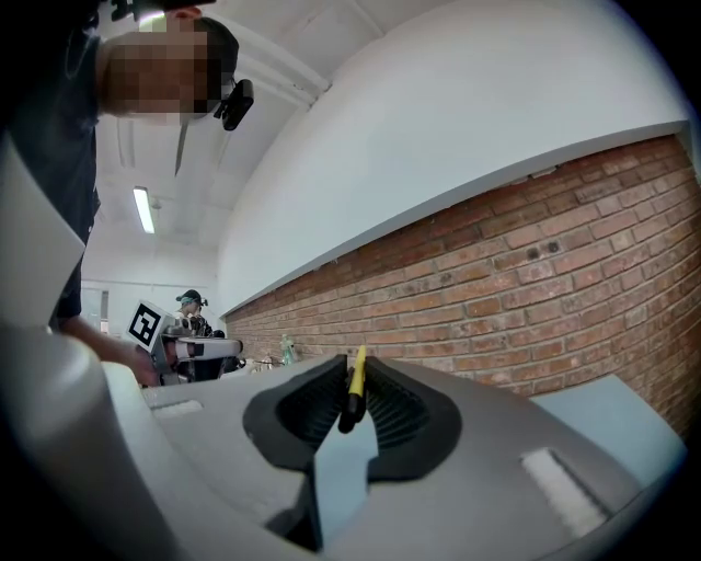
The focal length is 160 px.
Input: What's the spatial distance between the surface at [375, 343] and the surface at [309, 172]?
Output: 94.4 cm
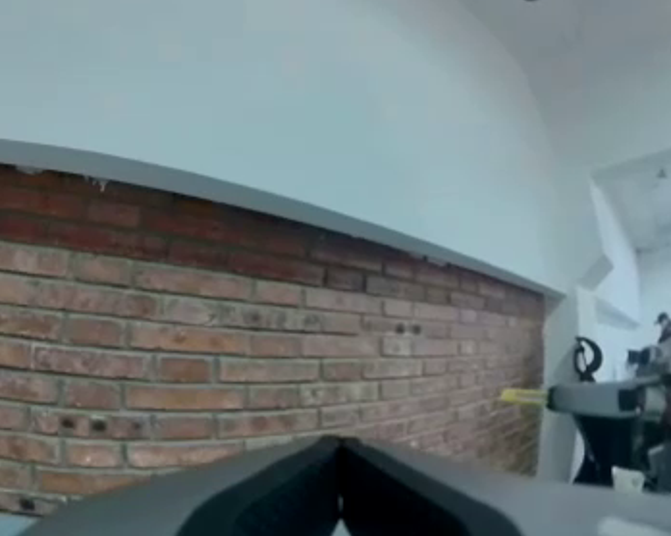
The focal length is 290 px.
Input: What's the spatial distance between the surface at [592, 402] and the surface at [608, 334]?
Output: 352.4 cm
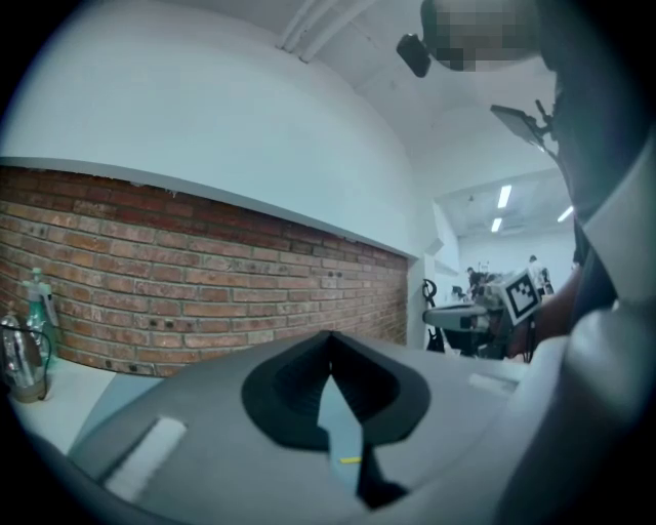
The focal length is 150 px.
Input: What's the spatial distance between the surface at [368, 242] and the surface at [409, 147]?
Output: 189.0 cm
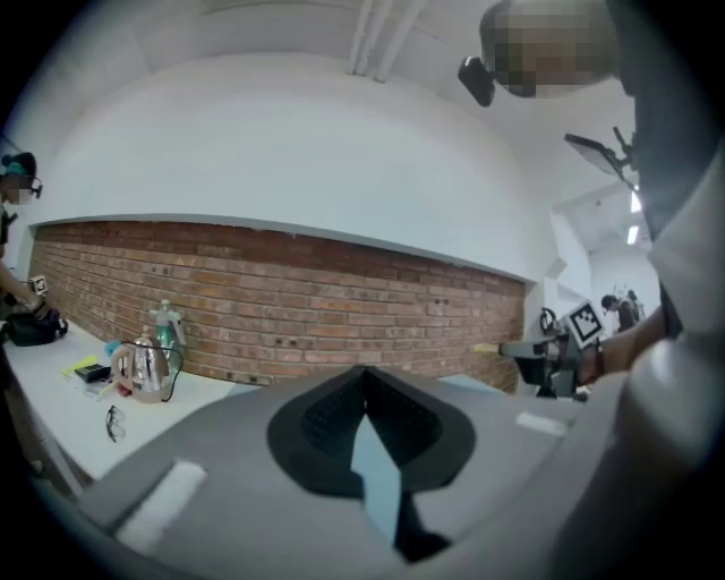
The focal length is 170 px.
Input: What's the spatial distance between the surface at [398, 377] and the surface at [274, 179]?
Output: 75.1 cm
